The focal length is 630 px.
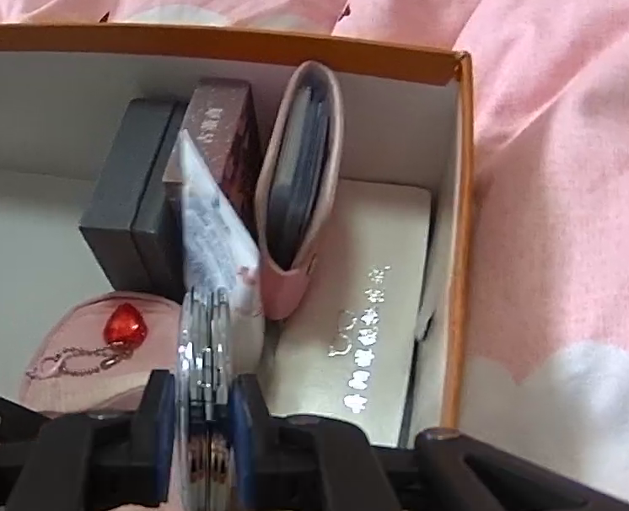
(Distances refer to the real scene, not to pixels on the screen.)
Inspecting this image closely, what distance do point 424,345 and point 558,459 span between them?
86mm

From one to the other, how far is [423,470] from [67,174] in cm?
31.2

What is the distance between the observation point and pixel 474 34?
0.981ft

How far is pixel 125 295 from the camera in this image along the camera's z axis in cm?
27.4

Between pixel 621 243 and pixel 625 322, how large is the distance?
0.091 feet

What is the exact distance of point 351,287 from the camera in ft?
0.895

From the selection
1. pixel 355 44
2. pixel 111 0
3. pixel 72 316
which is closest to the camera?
pixel 355 44

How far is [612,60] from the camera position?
0.224 meters

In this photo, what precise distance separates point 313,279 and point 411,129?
78 millimetres

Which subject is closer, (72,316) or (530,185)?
(530,185)

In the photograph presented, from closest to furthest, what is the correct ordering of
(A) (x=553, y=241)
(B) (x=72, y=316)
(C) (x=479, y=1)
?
(A) (x=553, y=241)
(B) (x=72, y=316)
(C) (x=479, y=1)

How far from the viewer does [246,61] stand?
0.832 feet

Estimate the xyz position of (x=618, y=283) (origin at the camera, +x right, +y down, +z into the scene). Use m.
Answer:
(0.091, 0.009, 0.173)

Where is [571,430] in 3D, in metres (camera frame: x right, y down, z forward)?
(0.075, 0.049, 0.165)

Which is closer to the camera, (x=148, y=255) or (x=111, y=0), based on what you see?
(x=148, y=255)

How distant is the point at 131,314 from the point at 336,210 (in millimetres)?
105

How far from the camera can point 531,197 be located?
0.696ft

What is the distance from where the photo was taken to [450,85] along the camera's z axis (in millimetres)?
244

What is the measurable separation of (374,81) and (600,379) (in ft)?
0.481

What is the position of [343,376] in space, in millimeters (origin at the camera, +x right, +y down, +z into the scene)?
(12, 49, 253)

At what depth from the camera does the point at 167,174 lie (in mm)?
239

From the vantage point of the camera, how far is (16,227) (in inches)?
12.92

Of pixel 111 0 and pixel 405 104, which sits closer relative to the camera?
pixel 405 104
